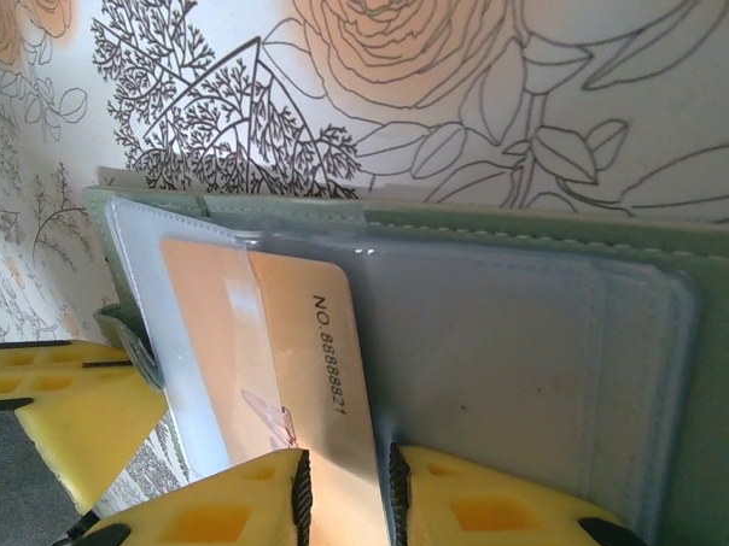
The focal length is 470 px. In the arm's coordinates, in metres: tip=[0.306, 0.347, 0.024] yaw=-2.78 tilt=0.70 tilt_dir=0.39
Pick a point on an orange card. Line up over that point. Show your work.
Orange card: at (319, 398)
Going straight down, the gripper lands at: (360, 460)
Error right in the picture: about -0.009 m
Error up in the picture: about 0.012 m
Picture right, in the arm's axes = (cos(yaw), sin(yaw)) = (cos(-2.78), sin(-2.78)) = (-0.935, -0.354)
Picture up, in the arm's axes = (-sin(yaw), cos(yaw)) = (0.354, -0.935)
Move = error right * picture right + error up * picture up = -0.009 * (-0.935, -0.354) + 0.012 * (0.354, -0.935) = (0.013, -0.008) m
Goal = tip + move = (0.306, 0.347) + (0.013, -0.008) = (0.319, 0.339) m
Distance to move = sqrt(0.013^2 + (-0.008)^2) = 0.015 m
Already lined up (within 0.02 m)? 0.015 < 0.02, so yes
